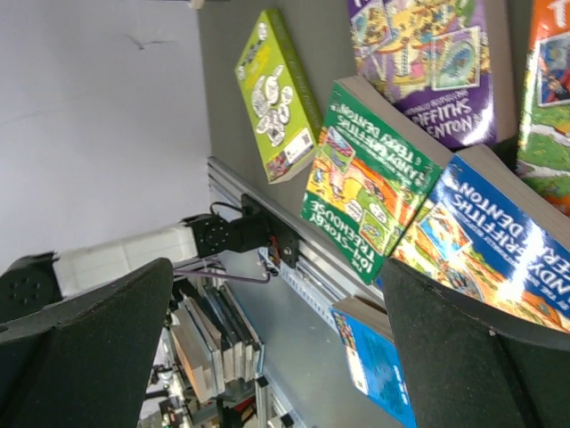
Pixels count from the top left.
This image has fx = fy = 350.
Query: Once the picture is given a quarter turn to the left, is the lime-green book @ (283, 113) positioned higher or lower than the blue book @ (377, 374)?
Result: lower
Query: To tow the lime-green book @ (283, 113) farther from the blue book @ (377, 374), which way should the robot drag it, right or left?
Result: left
